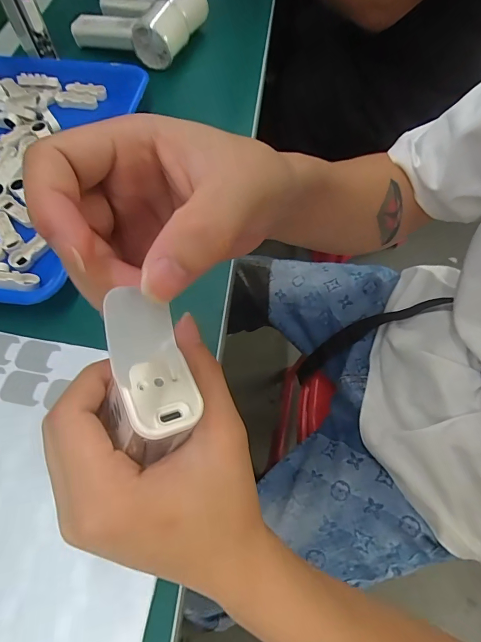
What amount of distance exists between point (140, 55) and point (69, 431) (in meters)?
0.503

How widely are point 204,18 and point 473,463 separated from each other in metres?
0.652

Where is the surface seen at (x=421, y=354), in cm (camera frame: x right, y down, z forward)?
(20.3, 3.7, 41.7)

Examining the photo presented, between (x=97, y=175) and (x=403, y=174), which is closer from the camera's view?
(x=97, y=175)

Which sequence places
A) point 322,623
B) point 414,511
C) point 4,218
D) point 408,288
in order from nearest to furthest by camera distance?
point 322,623 < point 4,218 < point 414,511 < point 408,288

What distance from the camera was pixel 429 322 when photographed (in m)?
0.434

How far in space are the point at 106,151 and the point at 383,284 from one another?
0.463 m

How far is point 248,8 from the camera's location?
25.49 inches

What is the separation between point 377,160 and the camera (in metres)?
0.309

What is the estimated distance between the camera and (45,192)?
0.115 m

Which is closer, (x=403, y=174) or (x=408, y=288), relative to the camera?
(x=403, y=174)

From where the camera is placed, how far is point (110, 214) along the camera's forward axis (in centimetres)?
15.0

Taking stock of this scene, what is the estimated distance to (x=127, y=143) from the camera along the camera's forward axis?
13.6 cm

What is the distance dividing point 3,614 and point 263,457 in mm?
768

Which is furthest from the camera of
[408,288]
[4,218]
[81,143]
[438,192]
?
[408,288]

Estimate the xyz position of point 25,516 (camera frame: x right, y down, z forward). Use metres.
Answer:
(-0.145, 0.132, 0.254)

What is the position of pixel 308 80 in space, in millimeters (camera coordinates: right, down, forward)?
(112, -401, 604)

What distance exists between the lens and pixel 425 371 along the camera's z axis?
41.1 centimetres

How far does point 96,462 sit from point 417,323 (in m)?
0.404

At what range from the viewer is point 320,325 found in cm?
55.7

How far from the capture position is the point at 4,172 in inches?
15.03

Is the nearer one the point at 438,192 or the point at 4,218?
the point at 438,192

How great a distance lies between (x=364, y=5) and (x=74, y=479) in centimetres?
74.0
